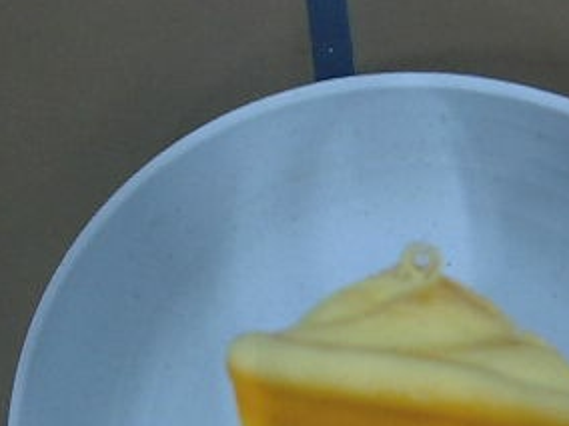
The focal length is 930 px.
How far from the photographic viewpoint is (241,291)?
233 millimetres

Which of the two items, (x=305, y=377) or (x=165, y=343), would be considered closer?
(x=305, y=377)

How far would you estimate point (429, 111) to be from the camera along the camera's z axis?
0.678ft

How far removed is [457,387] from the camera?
0.405 feet

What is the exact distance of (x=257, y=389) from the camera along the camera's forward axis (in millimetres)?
131

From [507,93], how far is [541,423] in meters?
0.094

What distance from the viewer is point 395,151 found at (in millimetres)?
215

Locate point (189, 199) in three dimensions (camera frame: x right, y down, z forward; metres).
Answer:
(-0.022, -0.003, 0.220)

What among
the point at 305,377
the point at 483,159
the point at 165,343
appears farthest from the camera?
the point at 165,343

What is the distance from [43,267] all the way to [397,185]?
0.101 metres

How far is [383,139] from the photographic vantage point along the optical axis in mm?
213

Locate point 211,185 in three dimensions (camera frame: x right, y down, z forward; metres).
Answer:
(-0.017, -0.006, 0.219)

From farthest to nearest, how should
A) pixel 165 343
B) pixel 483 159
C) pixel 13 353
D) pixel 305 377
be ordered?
pixel 13 353, pixel 165 343, pixel 483 159, pixel 305 377

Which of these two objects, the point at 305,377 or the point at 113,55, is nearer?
the point at 305,377

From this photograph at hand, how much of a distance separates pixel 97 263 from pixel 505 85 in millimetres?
103

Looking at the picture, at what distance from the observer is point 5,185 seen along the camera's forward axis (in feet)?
0.844

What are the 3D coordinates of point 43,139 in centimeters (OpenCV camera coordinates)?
(-6.4, -1.9, 25.3)

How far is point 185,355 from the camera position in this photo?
238 mm

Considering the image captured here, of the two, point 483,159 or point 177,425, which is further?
point 177,425

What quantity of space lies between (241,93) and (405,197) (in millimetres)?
50

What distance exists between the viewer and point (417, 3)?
0.733 ft

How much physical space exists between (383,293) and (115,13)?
13.2 centimetres

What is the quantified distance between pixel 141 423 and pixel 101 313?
33 mm
